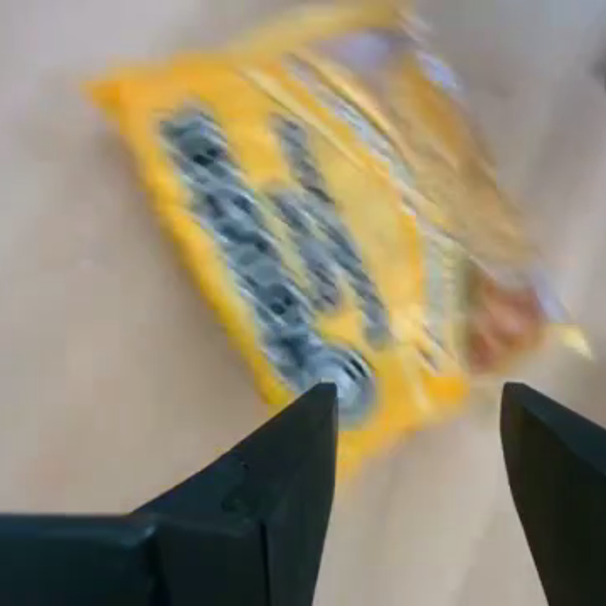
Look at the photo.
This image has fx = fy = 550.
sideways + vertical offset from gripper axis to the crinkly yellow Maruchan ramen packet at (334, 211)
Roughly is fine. 0.02 m left and 0.03 m up.
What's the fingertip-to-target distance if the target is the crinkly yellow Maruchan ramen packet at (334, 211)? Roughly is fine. About 0.07 m.
